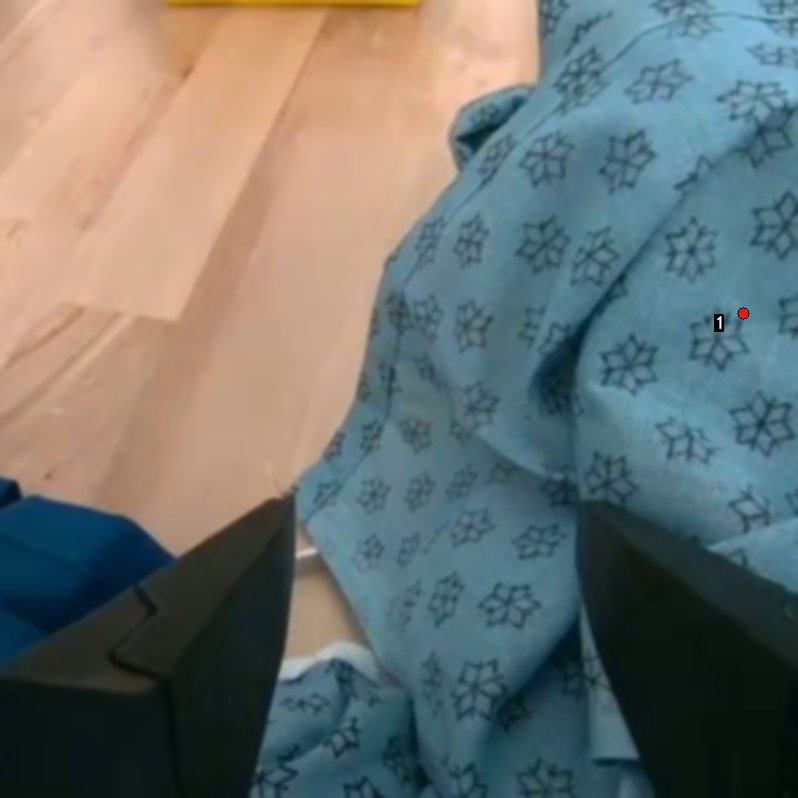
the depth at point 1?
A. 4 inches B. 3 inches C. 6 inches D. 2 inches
A
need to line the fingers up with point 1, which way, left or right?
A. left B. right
B
